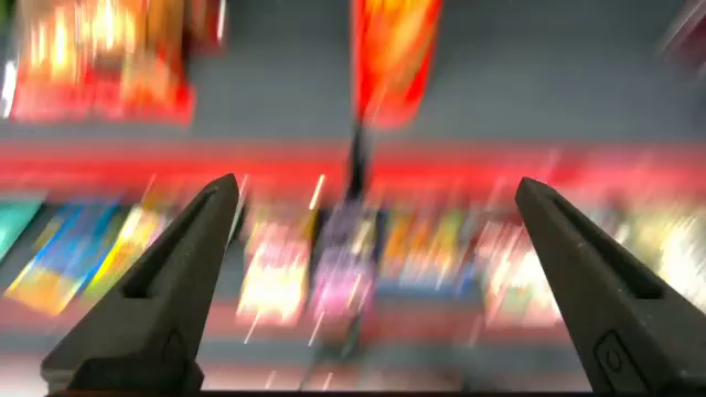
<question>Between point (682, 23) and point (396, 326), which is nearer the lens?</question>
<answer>point (682, 23)</answer>
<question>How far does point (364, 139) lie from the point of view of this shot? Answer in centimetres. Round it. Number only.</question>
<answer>32</answer>
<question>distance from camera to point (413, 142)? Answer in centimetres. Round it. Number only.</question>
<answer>31</answer>
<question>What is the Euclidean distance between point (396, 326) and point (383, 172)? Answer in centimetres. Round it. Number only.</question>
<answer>41</answer>
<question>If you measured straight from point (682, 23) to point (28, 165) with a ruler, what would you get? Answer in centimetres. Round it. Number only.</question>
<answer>67</answer>
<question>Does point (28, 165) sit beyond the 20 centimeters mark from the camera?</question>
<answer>yep</answer>
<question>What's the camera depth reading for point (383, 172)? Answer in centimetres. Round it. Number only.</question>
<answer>31</answer>
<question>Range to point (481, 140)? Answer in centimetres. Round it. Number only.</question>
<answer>31</answer>
